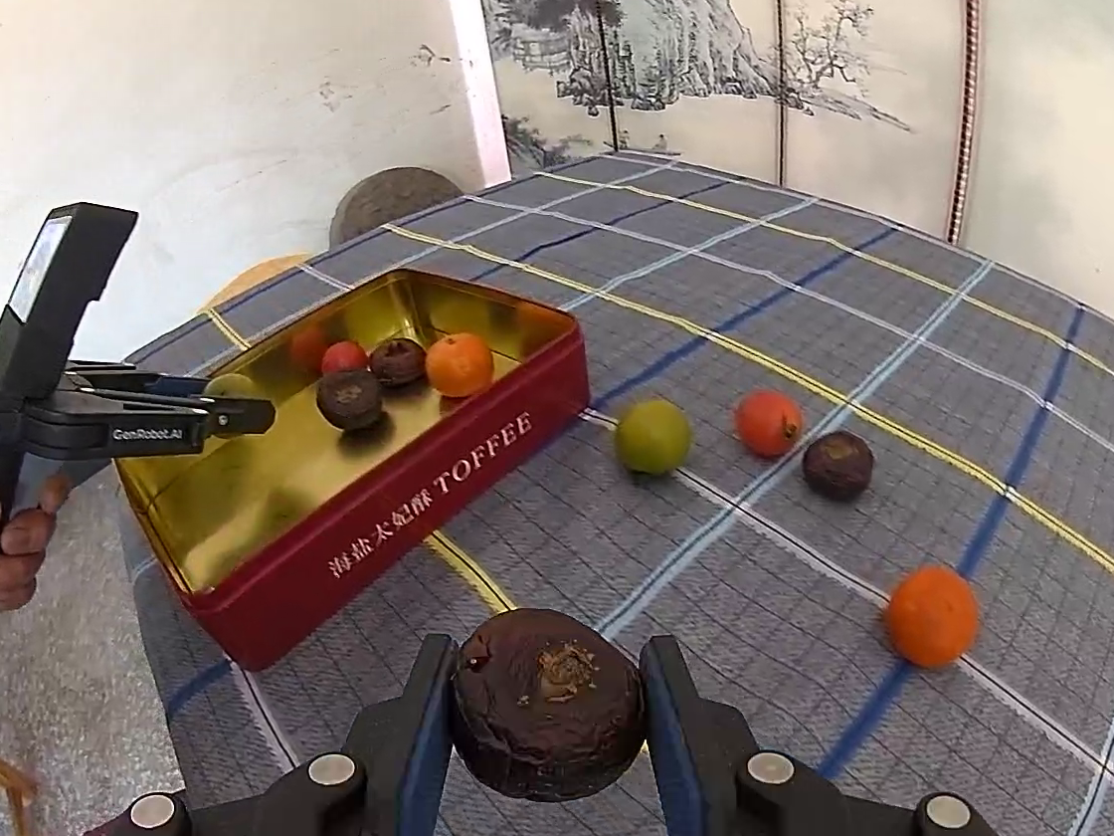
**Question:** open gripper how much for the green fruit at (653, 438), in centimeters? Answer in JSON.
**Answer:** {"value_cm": 3.7}

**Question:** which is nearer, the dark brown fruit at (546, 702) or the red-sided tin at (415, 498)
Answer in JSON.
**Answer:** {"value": "dark brown fruit"}

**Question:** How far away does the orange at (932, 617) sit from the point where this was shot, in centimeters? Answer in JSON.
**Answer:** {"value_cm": 18.7}

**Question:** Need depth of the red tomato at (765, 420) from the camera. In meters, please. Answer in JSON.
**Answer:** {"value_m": 0.279}

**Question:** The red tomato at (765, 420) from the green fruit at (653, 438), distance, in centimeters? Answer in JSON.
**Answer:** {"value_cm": 5.7}

